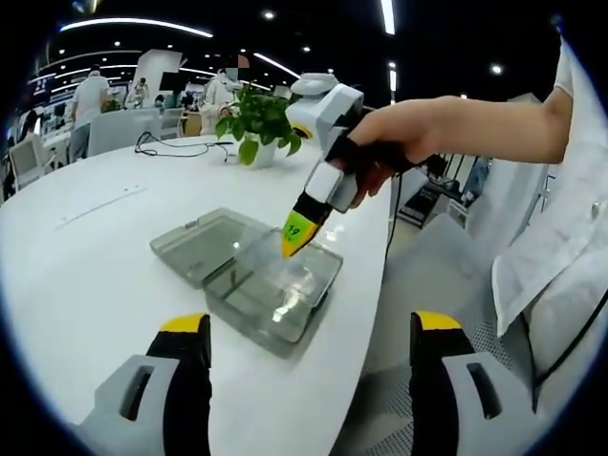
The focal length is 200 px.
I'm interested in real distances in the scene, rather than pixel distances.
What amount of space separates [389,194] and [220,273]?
0.92 metres

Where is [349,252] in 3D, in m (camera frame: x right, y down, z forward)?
(0.091, 0.050, 0.394)

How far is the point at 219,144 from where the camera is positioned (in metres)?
0.94

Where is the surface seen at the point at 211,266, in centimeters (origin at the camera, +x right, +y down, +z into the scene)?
(-11.6, 4.8, 23.3)

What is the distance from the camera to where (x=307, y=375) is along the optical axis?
0.17 meters

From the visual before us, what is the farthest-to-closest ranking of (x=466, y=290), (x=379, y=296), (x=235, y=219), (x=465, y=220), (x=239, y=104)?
(x=465, y=220), (x=239, y=104), (x=235, y=219), (x=379, y=296), (x=466, y=290)

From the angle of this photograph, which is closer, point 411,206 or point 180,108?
point 180,108

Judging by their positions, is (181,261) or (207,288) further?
(181,261)

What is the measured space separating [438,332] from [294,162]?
0.96 meters

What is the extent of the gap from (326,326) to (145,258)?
278 millimetres

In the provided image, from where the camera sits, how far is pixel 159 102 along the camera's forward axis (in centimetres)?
232.9

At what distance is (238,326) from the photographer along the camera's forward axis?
0.629ft

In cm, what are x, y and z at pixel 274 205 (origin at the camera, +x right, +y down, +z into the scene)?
(-7.1, -5.6, 48.9)

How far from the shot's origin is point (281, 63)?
3.84 m

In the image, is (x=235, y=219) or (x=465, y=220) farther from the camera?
(x=465, y=220)

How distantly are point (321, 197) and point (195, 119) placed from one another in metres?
4.79

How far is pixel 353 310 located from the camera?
267 mm

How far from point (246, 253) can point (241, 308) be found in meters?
0.07

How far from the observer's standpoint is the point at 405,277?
313 mm

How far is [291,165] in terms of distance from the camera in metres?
0.87

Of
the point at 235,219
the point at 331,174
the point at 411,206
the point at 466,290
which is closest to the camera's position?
the point at 331,174

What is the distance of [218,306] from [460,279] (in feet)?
0.98

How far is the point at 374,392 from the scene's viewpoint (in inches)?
6.34
